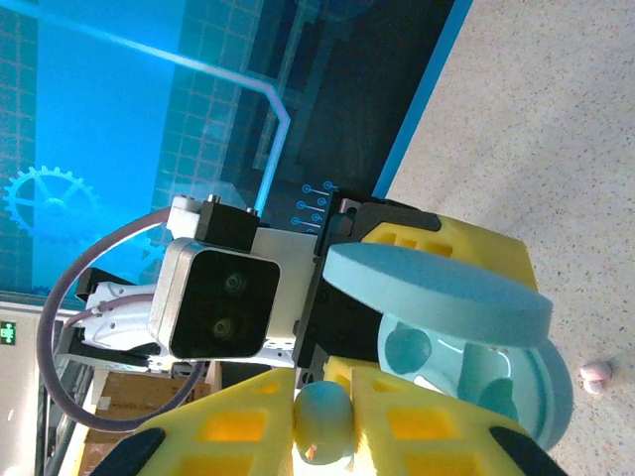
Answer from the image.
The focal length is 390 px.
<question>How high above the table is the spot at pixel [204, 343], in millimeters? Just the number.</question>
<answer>323</answer>
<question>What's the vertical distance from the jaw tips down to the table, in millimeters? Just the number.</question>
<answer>300</answer>
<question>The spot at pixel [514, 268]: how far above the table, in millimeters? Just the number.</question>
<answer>241</answer>
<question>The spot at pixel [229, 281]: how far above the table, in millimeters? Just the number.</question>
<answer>319</answer>
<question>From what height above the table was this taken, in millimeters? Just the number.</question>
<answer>338</answer>
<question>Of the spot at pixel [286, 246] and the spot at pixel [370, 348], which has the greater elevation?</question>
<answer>spot at pixel [286, 246]</answer>
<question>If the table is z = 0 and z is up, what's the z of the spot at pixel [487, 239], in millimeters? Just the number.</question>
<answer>249</answer>
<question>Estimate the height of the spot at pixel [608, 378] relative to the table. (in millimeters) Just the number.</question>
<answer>0</answer>
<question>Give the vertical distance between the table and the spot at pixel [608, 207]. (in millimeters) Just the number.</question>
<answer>0</answer>
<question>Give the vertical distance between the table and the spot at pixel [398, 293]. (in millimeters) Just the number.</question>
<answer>294</answer>
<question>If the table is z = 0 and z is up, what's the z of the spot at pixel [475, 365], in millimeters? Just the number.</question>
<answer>260</answer>
